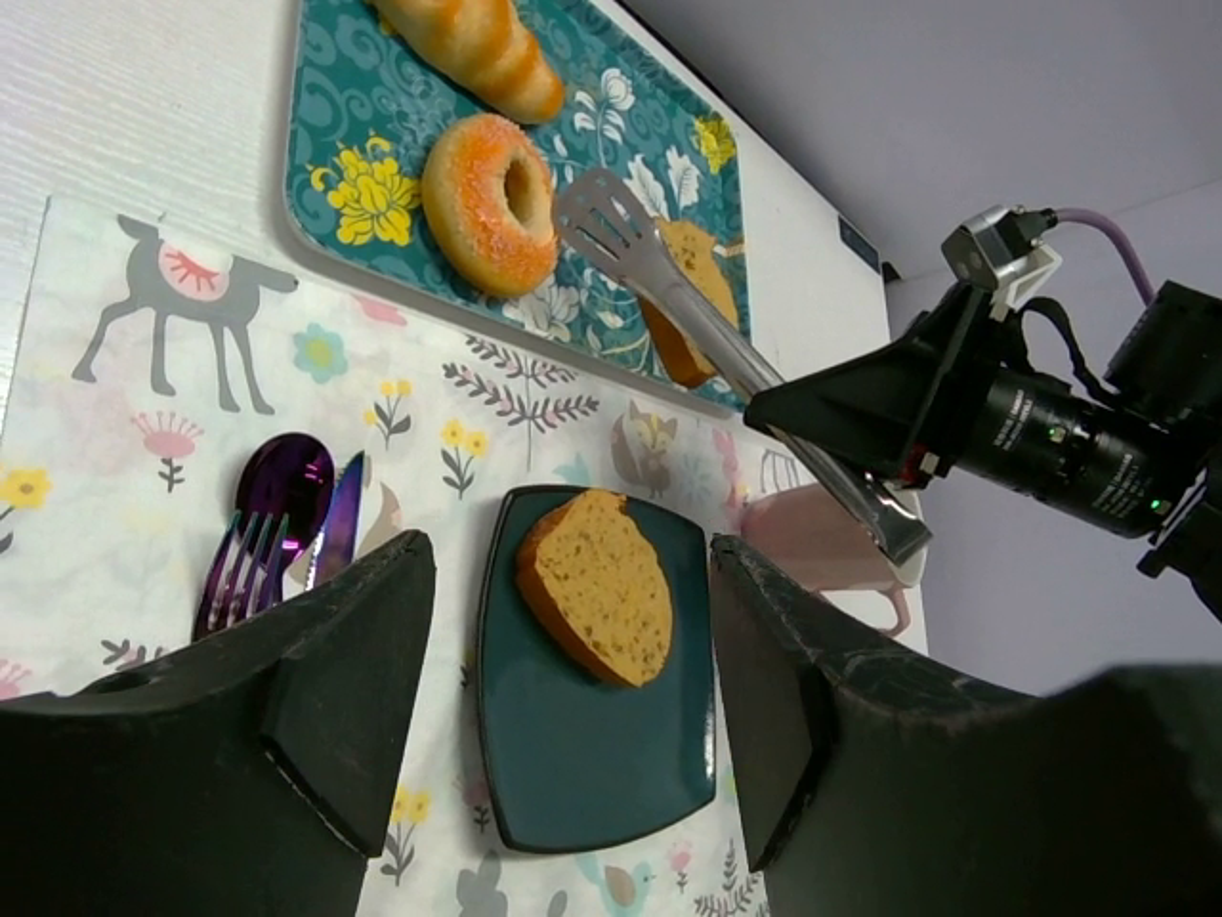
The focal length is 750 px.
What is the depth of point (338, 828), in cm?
9.5
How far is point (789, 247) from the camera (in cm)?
72.2
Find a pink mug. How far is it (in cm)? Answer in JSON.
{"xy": [821, 545], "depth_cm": 50.8}
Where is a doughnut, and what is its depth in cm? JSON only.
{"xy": [491, 201], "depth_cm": 38.0}
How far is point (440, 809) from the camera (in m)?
0.336
